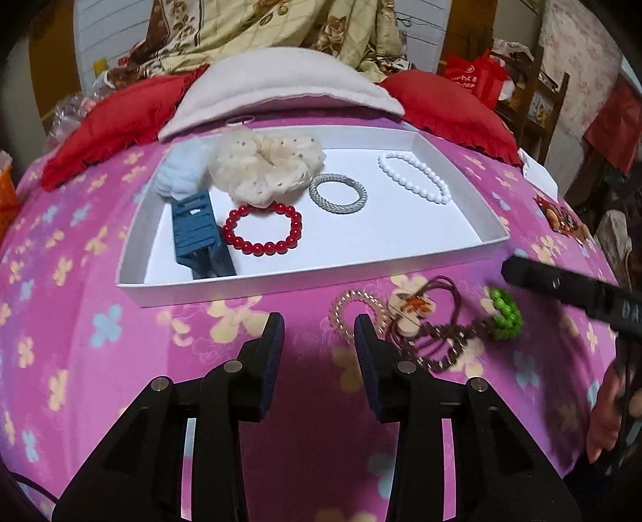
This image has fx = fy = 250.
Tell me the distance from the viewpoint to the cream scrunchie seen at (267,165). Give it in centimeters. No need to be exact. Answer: It's roughly 22 centimeters from the lens.
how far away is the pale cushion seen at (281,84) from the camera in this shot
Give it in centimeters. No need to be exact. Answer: 32 centimeters or so.
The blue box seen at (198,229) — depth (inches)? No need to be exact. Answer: Approximately 6 inches.
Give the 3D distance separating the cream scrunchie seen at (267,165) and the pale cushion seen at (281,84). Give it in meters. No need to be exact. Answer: I get 0.22 meters.
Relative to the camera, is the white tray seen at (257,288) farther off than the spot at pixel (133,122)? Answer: No
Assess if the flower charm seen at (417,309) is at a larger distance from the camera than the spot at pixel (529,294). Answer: No
